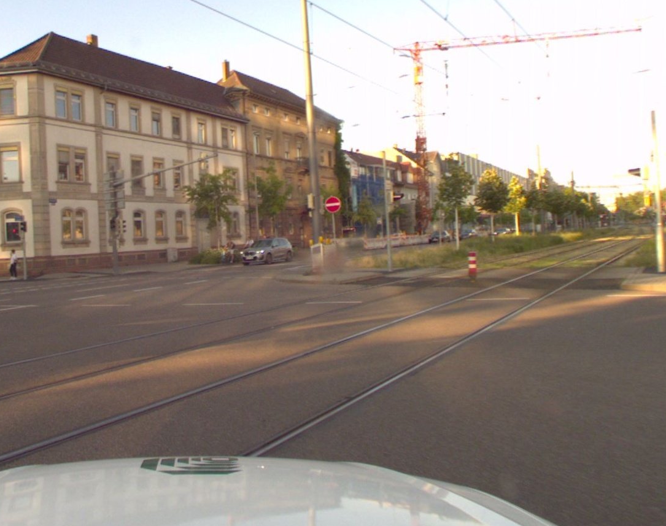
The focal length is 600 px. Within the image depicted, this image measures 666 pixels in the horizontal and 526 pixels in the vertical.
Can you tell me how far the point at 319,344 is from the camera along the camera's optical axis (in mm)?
8317

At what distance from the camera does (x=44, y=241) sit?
31.8 m

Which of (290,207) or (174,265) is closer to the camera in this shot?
(174,265)

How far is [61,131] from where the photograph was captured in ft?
109

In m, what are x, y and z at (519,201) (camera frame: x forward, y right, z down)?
(54.18, 14.31, -5.16)

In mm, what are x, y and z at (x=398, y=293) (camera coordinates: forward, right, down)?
(15252, 1375, 706)

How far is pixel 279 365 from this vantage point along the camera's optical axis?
278 inches

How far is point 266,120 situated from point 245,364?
172ft

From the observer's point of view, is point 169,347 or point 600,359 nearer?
point 600,359

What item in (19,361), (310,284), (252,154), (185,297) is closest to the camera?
(19,361)

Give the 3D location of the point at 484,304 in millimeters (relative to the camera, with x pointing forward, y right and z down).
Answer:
(12591, 2678, 762)

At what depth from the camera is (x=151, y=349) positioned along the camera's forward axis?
7.99 m

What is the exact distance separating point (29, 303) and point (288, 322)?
9539 mm

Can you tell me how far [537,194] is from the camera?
6297 cm

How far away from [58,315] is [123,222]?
21.0 metres

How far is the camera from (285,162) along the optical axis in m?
60.2

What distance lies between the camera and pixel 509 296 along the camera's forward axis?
1382 centimetres

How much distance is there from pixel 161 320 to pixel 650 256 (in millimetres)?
19255

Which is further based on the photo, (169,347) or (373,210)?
(373,210)

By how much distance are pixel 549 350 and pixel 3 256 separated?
3208cm

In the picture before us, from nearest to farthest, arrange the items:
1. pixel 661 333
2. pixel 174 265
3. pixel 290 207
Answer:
pixel 661 333 → pixel 174 265 → pixel 290 207

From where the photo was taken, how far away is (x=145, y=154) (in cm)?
4052

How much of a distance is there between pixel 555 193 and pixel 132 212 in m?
49.3
